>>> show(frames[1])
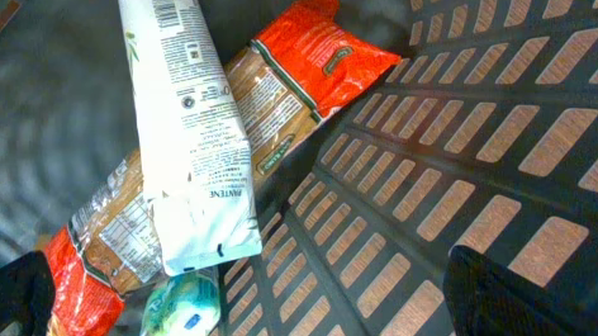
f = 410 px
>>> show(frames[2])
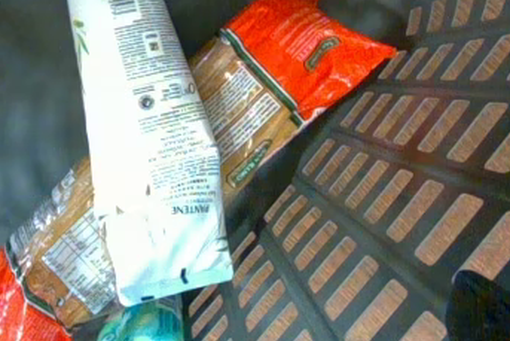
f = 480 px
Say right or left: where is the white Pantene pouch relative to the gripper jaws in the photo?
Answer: left
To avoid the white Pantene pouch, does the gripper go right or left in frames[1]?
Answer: right
